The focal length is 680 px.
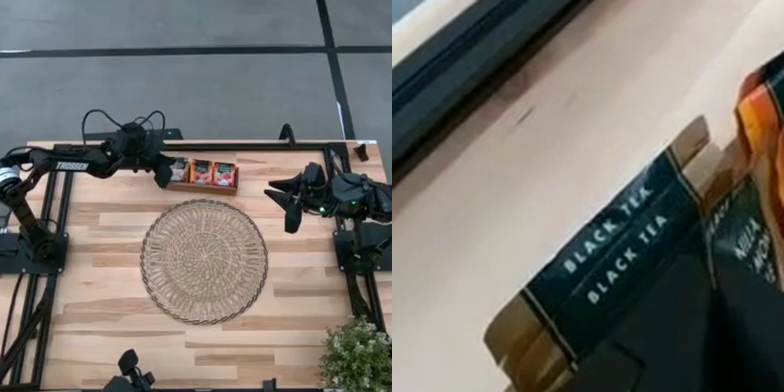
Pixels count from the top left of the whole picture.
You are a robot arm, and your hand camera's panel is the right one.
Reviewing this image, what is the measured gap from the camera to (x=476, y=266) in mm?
202

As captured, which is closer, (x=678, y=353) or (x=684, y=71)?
(x=678, y=353)

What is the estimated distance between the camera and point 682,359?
0.231ft

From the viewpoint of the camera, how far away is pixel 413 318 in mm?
192

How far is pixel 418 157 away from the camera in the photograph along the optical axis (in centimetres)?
21.8

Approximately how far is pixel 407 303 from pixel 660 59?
127 mm

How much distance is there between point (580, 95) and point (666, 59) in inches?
1.53

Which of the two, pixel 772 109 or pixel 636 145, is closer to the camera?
pixel 772 109

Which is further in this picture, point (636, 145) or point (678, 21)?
point (678, 21)

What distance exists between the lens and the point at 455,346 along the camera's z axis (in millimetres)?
189

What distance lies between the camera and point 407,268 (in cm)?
19.9

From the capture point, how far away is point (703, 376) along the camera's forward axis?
7.0 cm

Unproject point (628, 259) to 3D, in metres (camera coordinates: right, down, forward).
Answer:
(0.008, 0.012, 0.133)

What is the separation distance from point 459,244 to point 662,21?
12.2cm

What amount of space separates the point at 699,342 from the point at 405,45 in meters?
0.181

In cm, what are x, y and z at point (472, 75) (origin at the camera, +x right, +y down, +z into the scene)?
(-3.7, -3.9, 22.3)

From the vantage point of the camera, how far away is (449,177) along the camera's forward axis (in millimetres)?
216
